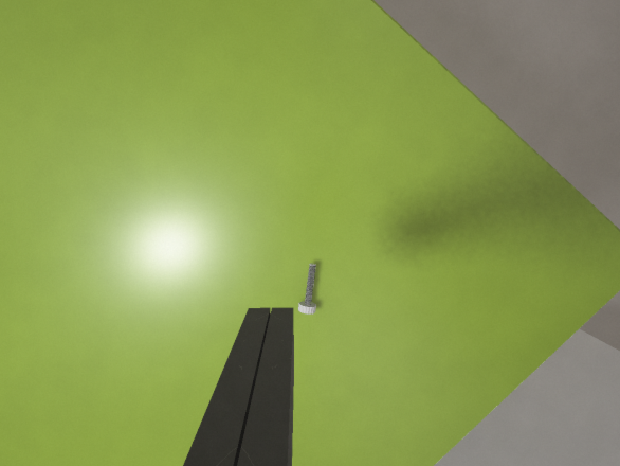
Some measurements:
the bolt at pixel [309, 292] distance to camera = 9.5 inches
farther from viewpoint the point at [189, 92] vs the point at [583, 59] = the point at [583, 59]
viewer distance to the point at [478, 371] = 10.1 inches
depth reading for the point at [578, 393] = 23.3 inches
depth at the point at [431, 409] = 10.2 inches
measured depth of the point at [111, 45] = 8.9 inches
